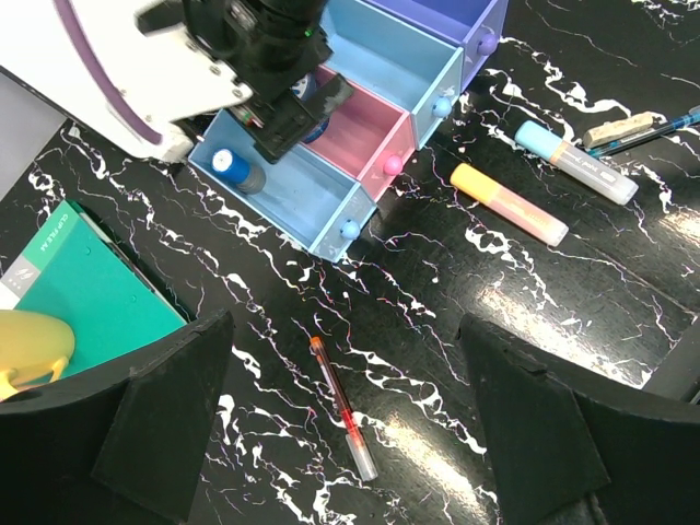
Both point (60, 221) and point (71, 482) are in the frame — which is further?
point (60, 221)

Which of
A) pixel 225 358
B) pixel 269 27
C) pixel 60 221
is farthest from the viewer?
pixel 60 221

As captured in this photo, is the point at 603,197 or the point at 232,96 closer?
the point at 232,96

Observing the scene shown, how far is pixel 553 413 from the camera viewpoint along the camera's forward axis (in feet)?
0.276

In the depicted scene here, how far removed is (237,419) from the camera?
435mm

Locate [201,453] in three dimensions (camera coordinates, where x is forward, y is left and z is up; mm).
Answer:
(123, 43, -54)

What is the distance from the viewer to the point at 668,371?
362 millimetres

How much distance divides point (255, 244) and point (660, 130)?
16.13 inches

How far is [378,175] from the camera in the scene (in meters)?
0.402

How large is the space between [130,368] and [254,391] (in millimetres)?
364

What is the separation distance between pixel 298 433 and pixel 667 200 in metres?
0.410

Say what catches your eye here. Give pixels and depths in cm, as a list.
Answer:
- dark-red pen (340,408): 40.8 cm
- light-blue marker (574,163): 39.2 cm
- orange marker (509,203): 39.8 cm

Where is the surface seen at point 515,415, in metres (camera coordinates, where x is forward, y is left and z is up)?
(0.102, -0.040, -0.036)

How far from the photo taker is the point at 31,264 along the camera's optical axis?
50.5 cm

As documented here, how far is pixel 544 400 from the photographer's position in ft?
0.290

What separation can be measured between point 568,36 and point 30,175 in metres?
0.663

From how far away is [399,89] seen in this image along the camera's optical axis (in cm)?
45.5

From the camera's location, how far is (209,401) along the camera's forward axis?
0.418 feet
